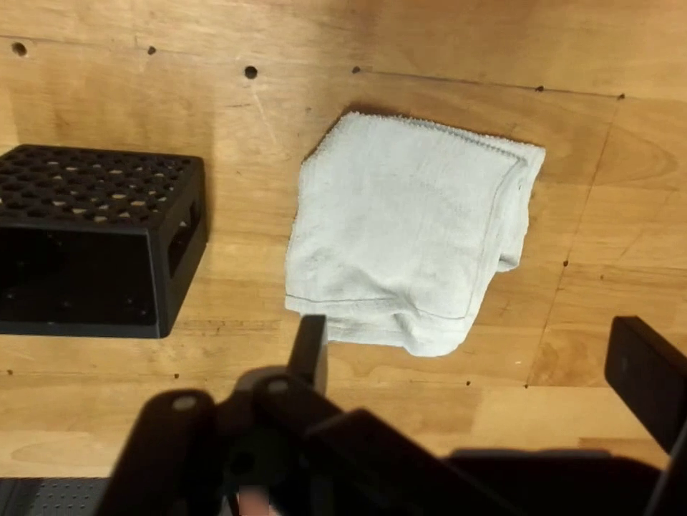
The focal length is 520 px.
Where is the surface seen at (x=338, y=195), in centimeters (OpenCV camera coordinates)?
(-0.4, -5.1, 42.9)

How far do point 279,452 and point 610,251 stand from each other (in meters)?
0.451

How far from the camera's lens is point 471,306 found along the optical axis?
48.0cm

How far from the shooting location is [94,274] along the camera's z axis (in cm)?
37.7

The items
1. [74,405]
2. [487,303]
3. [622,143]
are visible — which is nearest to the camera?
[622,143]

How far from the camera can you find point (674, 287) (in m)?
0.500

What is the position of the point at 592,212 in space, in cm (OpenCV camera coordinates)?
(22.2, -4.1, 45.8)

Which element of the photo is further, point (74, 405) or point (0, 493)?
point (0, 493)

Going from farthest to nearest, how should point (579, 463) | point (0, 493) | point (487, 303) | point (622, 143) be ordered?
point (0, 493)
point (487, 303)
point (622, 143)
point (579, 463)

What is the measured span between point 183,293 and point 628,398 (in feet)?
0.972

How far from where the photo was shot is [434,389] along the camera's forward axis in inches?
21.78

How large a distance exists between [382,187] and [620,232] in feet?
0.746

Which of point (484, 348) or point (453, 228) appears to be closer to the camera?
point (453, 228)

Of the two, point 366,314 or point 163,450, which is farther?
point 366,314

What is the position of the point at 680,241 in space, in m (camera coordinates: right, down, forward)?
(0.314, -0.015, 0.475)

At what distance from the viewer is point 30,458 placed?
57.5 cm

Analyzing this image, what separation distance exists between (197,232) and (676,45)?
394mm

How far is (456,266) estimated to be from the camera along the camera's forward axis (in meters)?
0.461

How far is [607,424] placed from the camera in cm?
59.2

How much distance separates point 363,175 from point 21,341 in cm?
35.5

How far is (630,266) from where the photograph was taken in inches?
19.17

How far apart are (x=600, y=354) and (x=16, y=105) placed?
0.570m

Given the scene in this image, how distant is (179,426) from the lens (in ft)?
0.332
